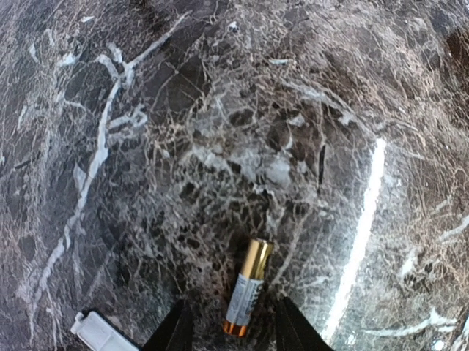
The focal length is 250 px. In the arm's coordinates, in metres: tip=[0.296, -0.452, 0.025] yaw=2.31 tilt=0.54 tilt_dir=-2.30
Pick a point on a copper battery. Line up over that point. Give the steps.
Copper battery: at (248, 288)
Going straight down, the gripper lands at: (234, 307)
Error right in the picture ≈ 0.005 m
Error up in the picture ≈ 0.009 m
Picture right, in the arm's axes = (cos(yaw), sin(yaw)) = (cos(2.31), sin(2.31)) = (-0.674, 0.739)
Picture up, in the arm's axes = (-sin(yaw), cos(yaw)) = (-0.739, -0.674)
Move = error right × picture right + error up × picture up = 0.005 × (-0.674, 0.739) + 0.009 × (-0.739, -0.674) = (-0.010, -0.002) m
Goal = tip + move = (0.296, -0.452) + (-0.010, -0.002) = (0.286, -0.454) m
Distance to move = √((-0.010)² + (-0.002)²) = 0.010 m
Lined up before the move (within 0.02 m)? 0.010 < 0.02, so yes
